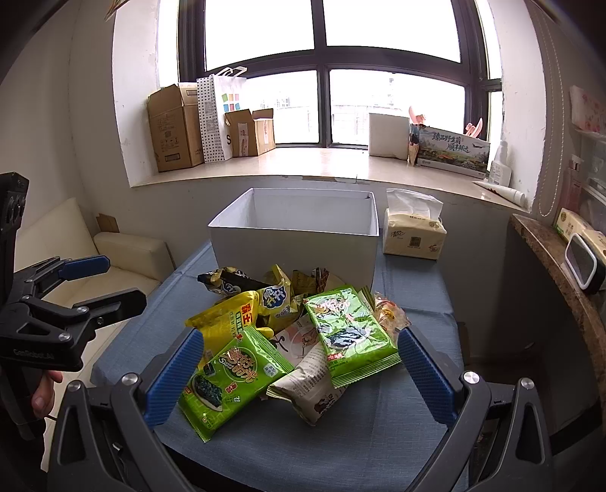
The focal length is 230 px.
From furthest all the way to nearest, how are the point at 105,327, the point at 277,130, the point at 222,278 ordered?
the point at 277,130 → the point at 105,327 → the point at 222,278

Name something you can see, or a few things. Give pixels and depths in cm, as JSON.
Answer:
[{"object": "tissue pack", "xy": [413, 235], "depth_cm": 44.8}, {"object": "pale wrapper", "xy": [311, 382], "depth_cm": 21.9}]

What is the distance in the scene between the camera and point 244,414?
23.5 centimetres

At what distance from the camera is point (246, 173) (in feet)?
2.098

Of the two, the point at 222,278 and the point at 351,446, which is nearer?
the point at 351,446

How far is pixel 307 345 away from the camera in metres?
0.297

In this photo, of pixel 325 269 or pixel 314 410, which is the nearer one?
pixel 314 410

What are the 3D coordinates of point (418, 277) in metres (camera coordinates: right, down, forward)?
(0.240, 0.032, 0.423)

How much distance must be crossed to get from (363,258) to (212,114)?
0.867m

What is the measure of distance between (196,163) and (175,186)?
0.731ft

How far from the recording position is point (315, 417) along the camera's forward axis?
21.0cm

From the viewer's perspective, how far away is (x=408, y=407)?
22.5 cm

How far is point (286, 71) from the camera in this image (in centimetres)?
83.2

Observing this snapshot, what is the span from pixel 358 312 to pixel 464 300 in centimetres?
60.9

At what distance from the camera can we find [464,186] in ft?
1.793

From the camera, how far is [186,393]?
0.766ft

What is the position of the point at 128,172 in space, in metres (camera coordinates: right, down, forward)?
(-0.731, -0.384, 0.752)

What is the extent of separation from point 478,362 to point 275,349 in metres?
1.042
